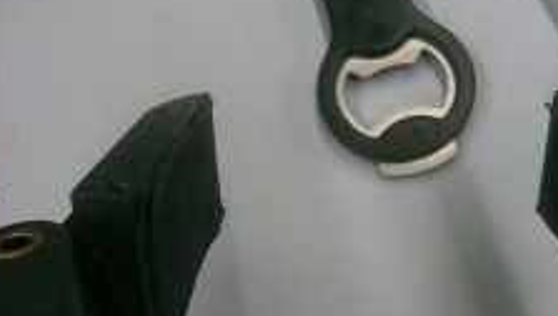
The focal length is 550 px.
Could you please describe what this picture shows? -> A bottle opener with a black body and a silver metal opening lies on a plain light grey surface, with dark gripper fingers visible at the left and right edges.
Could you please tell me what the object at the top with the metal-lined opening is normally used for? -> It is normally used for prying the caps off bottles.
Estimate how far from the lens the spot at pixel (21, 51) is. Roughly is fine. Answer in a sentence. -> From the lens, the spot at pixel (21, 51) is about 211 millimeters away.
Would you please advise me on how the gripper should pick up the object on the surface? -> It should close its fingers gently but firmly around the dark handle, keeping clear of the metal edges.
